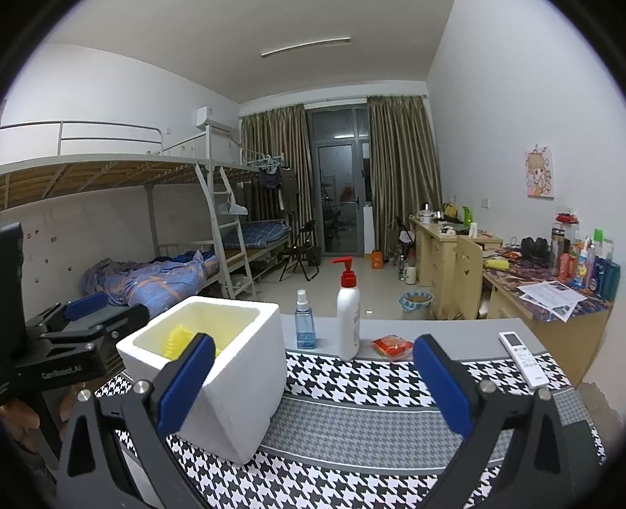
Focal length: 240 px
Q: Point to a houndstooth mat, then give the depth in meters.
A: (352, 379), 0.4 metres
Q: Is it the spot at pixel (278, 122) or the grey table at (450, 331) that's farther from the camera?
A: the spot at pixel (278, 122)
